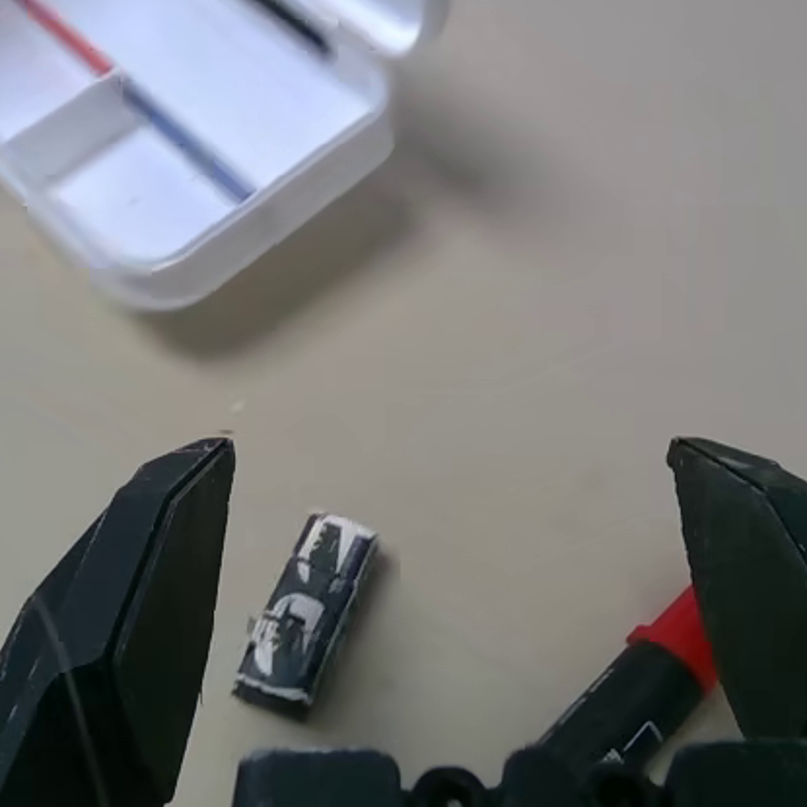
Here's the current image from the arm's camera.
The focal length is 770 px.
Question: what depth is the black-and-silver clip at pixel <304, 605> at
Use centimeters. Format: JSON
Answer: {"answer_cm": 15.9}

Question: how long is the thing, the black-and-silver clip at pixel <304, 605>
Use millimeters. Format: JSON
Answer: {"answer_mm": 41}

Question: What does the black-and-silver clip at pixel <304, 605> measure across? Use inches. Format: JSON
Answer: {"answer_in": 0.7}

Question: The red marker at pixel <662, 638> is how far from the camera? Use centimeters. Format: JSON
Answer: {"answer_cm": 16.0}

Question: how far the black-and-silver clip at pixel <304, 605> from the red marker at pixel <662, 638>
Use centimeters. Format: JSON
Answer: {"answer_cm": 7.5}

